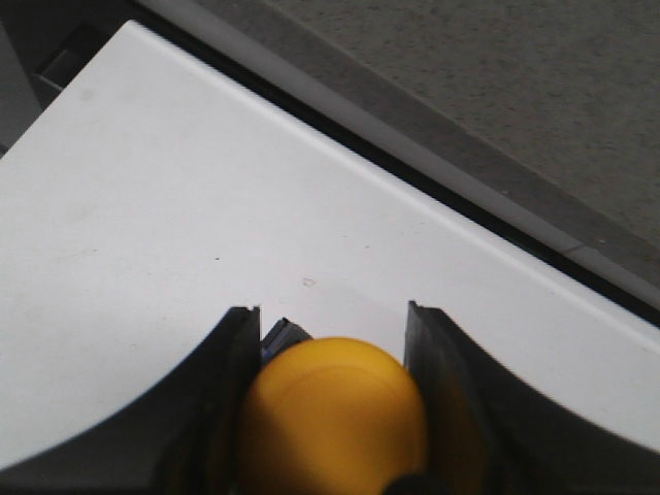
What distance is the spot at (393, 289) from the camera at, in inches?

16 in.

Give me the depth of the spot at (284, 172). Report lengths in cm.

40 cm.

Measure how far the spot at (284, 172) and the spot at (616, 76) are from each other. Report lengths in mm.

264 mm.

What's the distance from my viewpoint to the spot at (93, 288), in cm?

34 cm.

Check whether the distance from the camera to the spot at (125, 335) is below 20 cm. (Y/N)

N.

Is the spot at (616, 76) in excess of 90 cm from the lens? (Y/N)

N.

